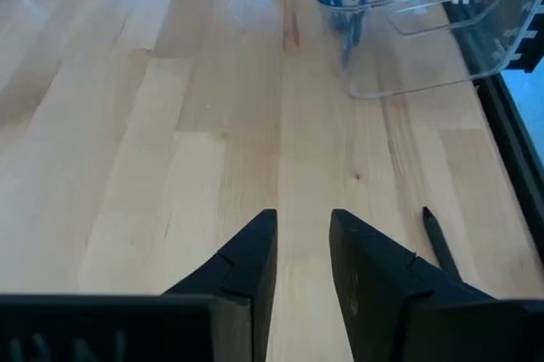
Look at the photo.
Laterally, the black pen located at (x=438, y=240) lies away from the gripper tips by 11.1 cm to the right.
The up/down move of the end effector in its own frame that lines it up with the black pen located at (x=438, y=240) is 8.3 cm down.
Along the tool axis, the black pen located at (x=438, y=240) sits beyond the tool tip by 13.0 cm.
